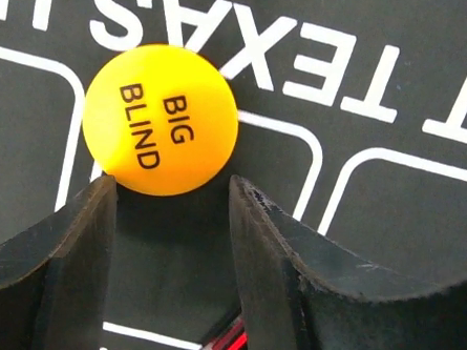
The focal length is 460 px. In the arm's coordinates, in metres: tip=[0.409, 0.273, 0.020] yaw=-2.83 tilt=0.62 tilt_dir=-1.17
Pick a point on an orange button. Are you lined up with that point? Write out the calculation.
Orange button: at (160, 120)
Spot straight below the gripper: (170, 205)
Gap right in the image: about -0.003 m
Gap up in the image: about 0.031 m
Image right, in the arm's axes = (cos(yaw), sin(yaw)) = (cos(-2.83), sin(-2.83)) = (-0.952, -0.307)
Image up, in the arm's axes = (-sin(yaw), cos(yaw)) = (0.307, -0.952)
Move = gap right * image right + gap up * image up = -0.003 * (-0.952, -0.307) + 0.031 * (0.307, -0.952) = (0.012, -0.029) m
Target = tip + move = (0.409, 0.273) + (0.012, -0.029) = (0.421, 0.244) m
Length of the move = sqrt(0.012^2 + (-0.029)^2) = 0.031 m
Lined up (within 0.02 m)? 0.031 >= 0.02, so no
